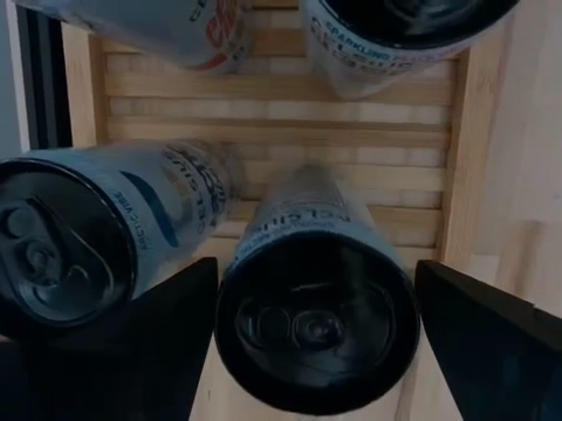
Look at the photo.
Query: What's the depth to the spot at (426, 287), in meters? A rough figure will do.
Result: approx. 0.10 m
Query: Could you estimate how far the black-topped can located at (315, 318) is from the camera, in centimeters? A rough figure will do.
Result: approx. 10 cm
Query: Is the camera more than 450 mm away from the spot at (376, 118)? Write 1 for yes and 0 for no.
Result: 0
